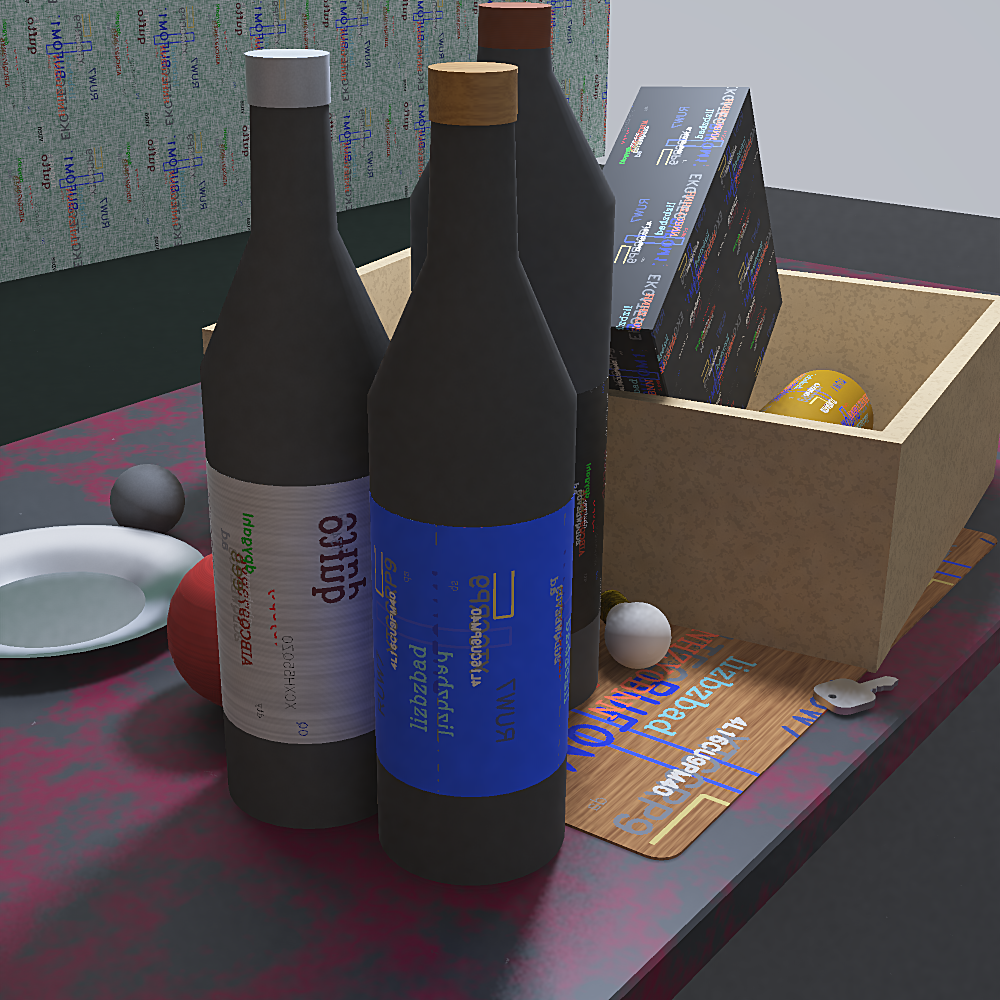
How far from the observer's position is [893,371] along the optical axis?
0.998m

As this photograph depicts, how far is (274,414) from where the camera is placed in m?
0.560

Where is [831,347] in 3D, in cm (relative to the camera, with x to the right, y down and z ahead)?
(21.8, -10.0, 101.2)

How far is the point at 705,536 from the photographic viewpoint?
2.539 ft

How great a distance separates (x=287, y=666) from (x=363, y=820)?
81mm

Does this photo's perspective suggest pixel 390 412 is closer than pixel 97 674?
Yes

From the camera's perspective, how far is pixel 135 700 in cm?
72.5

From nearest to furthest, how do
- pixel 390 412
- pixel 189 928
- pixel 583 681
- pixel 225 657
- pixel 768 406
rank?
pixel 390 412 → pixel 189 928 → pixel 225 657 → pixel 583 681 → pixel 768 406

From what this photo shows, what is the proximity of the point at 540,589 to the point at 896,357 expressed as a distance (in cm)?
51.6

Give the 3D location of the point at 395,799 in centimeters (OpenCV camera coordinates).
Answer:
(-4.0, 11.6, 59.4)

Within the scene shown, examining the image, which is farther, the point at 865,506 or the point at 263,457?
the point at 865,506

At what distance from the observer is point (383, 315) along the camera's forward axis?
103.3cm

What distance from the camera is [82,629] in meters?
0.784

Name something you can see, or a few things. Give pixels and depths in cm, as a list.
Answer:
- ball [147, 498]: 87.7 cm
- bulb [634, 631]: 73.7 cm

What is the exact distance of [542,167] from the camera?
24.53 inches

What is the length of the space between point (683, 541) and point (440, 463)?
0.279 metres

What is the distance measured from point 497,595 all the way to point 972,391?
0.425 metres

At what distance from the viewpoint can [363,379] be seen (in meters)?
0.567
